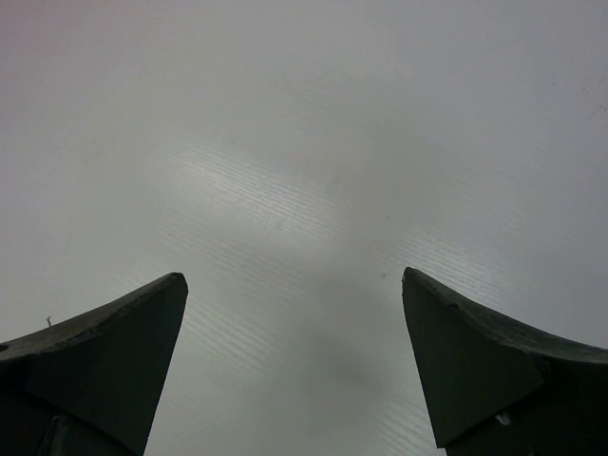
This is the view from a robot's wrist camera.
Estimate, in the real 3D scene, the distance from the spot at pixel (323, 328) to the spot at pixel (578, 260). 184 mm
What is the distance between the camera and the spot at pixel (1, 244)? 352 mm
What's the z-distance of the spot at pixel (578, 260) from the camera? 256 mm
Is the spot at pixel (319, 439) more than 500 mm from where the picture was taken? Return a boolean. False
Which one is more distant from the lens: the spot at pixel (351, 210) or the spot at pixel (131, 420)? The spot at pixel (351, 210)
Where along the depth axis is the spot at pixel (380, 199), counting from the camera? 289 mm
